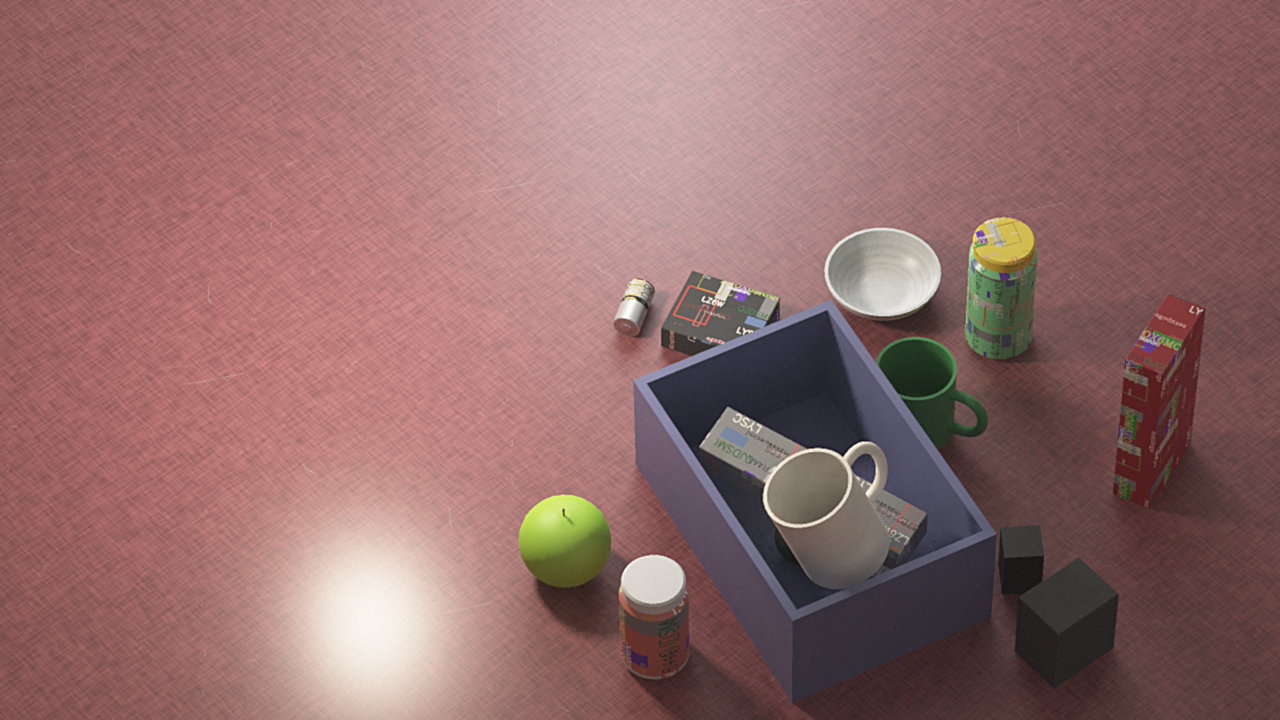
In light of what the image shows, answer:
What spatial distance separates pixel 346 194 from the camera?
15.304 feet

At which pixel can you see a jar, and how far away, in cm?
[1001,288], 443.7 cm

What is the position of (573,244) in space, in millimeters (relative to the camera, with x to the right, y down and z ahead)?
(-63, -109, 4620)

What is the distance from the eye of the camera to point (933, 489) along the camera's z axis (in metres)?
4.323

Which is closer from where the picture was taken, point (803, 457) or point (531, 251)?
point (803, 457)

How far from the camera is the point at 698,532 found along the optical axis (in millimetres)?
4348

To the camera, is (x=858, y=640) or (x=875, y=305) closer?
(x=858, y=640)

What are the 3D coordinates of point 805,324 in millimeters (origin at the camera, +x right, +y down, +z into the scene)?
(149, -32, 4406)

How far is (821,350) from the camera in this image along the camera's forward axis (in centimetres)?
444.7

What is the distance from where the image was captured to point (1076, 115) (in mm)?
4713

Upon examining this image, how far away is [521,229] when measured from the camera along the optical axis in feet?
15.199

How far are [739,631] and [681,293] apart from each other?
0.373 m

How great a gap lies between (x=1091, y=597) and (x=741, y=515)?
347 mm

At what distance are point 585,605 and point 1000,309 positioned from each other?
47.2 centimetres

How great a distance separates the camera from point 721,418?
4351 mm

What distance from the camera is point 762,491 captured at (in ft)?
14.222

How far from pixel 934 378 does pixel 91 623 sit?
79.4cm

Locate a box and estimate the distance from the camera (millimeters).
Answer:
(1066, 622), 4230 millimeters
